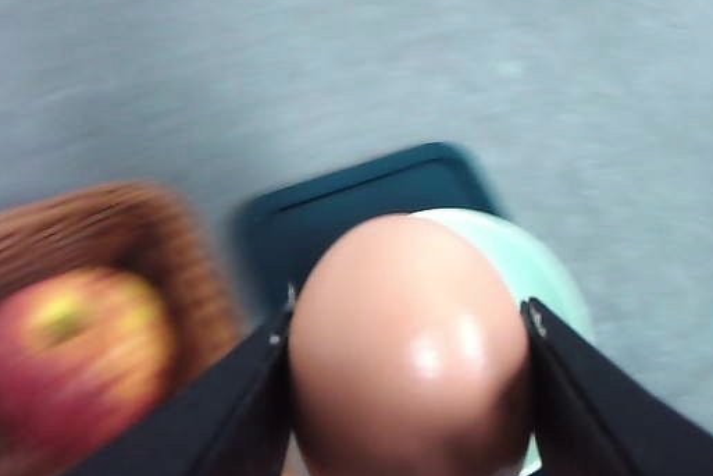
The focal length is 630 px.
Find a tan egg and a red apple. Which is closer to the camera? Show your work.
Tan egg: pixel (409, 343), depth: about 9.4 cm
Red apple: pixel (70, 358), depth: about 24.5 cm
Compare the depths: 9.4 < 24.5
Closer to the camera: tan egg
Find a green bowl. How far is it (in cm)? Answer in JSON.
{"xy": [533, 273], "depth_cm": 35.5}
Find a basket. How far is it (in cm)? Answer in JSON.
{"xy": [135, 226], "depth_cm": 31.0}
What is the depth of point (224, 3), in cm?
47.0
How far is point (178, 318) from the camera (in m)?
0.29
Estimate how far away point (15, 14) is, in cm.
41.9
